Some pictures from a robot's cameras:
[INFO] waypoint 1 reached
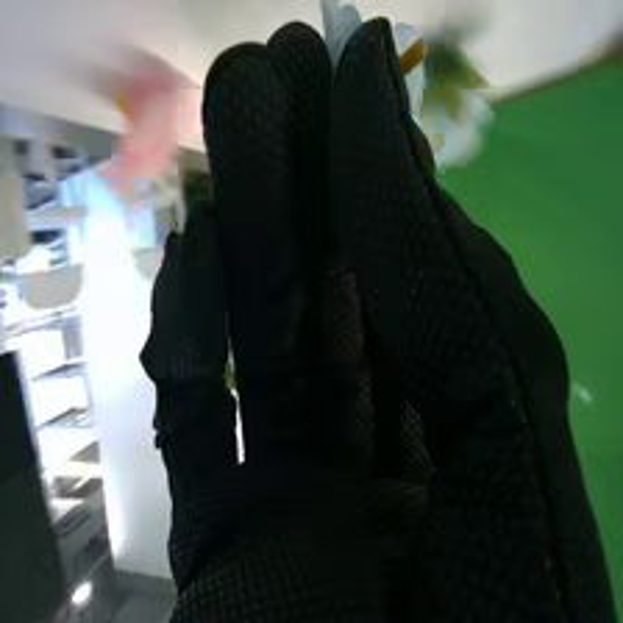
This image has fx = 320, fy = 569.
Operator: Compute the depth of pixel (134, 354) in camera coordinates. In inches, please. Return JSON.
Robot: {"value_in": 105.2}
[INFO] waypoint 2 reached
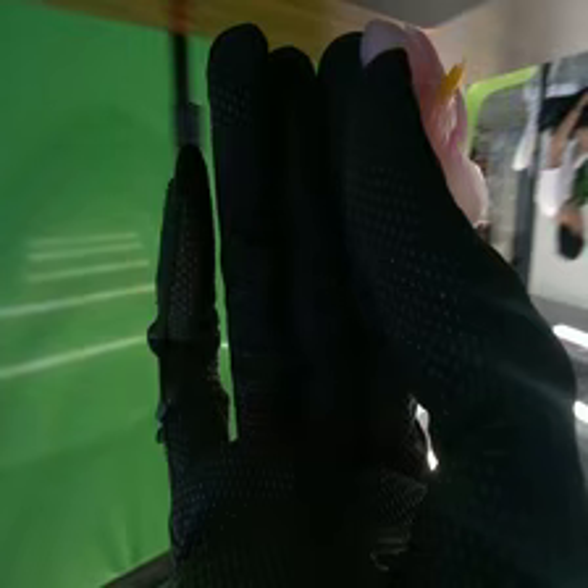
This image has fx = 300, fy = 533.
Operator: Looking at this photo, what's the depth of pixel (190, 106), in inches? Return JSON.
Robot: {"value_in": 13.8}
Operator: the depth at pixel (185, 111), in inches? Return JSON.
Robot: {"value_in": 13.7}
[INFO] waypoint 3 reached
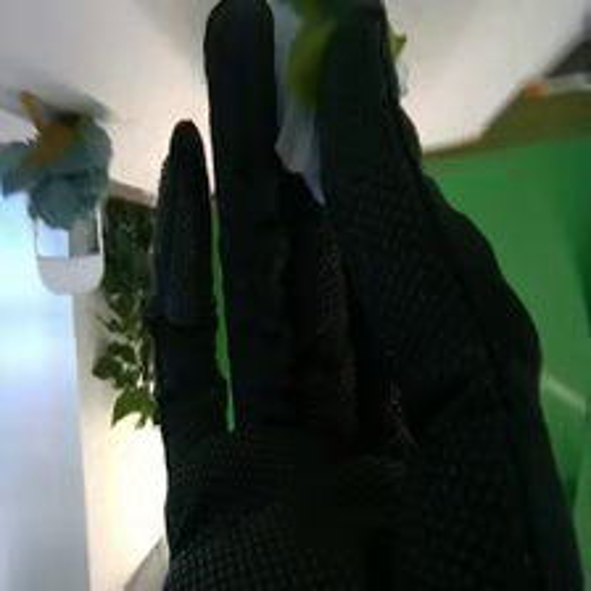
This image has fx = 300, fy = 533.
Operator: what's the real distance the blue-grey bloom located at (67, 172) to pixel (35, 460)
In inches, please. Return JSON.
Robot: {"value_in": 118.0}
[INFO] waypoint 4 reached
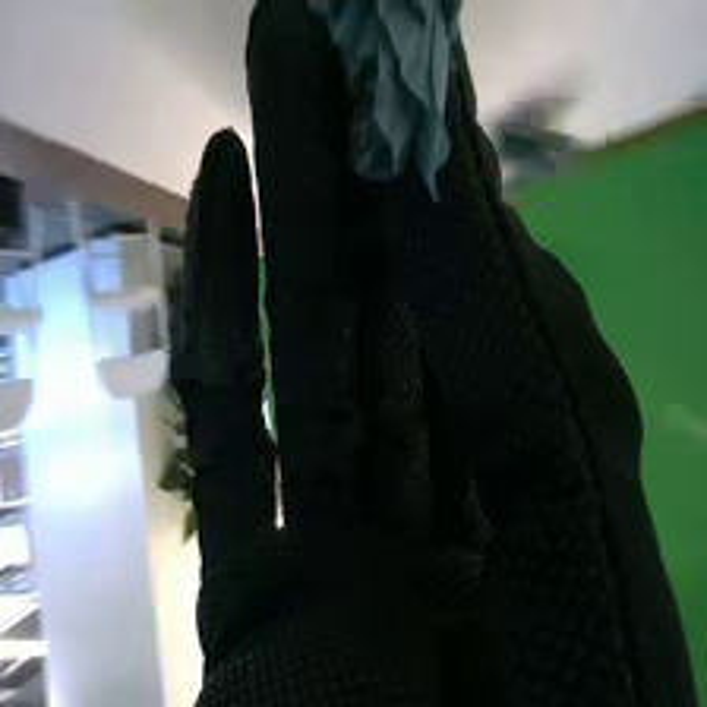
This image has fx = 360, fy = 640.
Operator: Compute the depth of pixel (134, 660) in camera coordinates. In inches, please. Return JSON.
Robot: {"value_in": 93.9}
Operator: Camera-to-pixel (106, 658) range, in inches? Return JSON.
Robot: {"value_in": 94.7}
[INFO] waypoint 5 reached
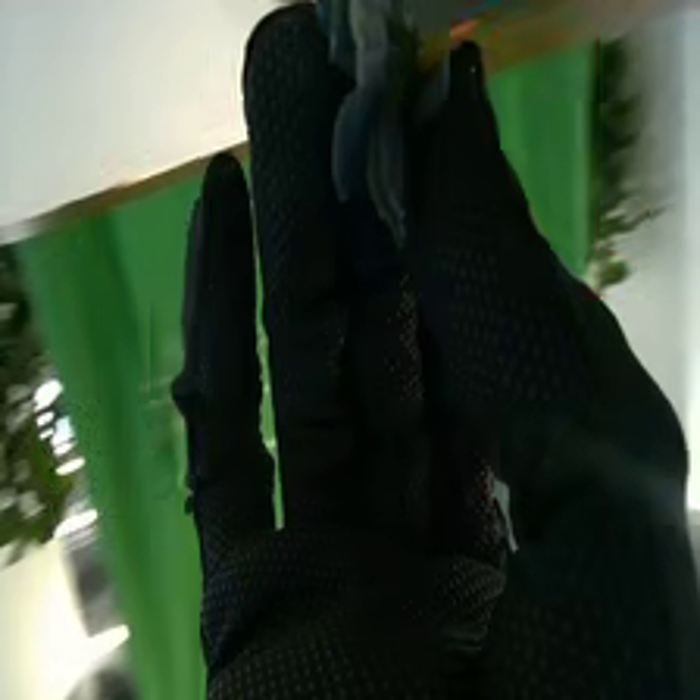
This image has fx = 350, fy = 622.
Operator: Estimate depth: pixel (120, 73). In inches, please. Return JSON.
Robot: {"value_in": 6.7}
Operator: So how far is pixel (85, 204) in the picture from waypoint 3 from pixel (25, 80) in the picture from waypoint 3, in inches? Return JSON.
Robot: {"value_in": 1.4}
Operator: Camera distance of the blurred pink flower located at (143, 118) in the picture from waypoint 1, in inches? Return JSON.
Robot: {"value_in": 5.0}
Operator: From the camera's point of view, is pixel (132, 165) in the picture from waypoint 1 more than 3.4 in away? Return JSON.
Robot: {"value": true}
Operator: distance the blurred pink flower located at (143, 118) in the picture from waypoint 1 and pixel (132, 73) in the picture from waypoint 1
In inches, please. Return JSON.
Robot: {"value_in": 0.4}
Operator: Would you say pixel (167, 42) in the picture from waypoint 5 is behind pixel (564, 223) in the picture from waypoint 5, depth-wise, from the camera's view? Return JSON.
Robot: {"value": false}
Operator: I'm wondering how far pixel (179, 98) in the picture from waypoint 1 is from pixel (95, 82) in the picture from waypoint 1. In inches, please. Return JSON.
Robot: {"value_in": 1.2}
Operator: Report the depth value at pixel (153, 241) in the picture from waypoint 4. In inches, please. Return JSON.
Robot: {"value_in": 100.0}
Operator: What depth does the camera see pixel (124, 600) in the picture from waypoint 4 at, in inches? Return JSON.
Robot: {"value_in": 93.9}
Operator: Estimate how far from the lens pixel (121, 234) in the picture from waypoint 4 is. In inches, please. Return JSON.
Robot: {"value_in": 92.4}
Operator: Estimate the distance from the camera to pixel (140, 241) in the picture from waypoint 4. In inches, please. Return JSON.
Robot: {"value_in": 96.9}
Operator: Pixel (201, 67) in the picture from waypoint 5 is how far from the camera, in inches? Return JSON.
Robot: {"value_in": 7.3}
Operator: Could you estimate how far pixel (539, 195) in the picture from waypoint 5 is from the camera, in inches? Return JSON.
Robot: {"value_in": 49.4}
